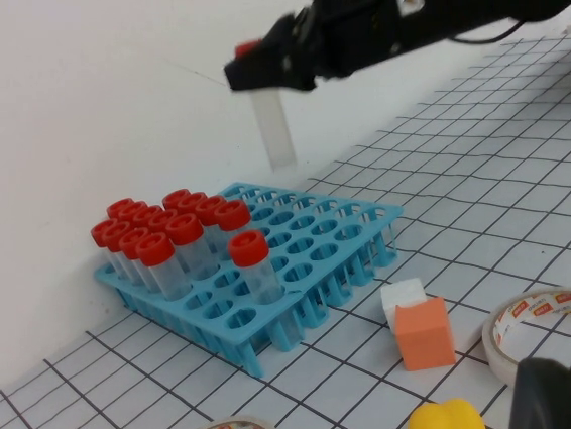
The breadth of the red cap at x=247, y=247 is about 3 cm.
From where the picture was taken, the tape roll at x=537, y=303 is about 44 cm away.
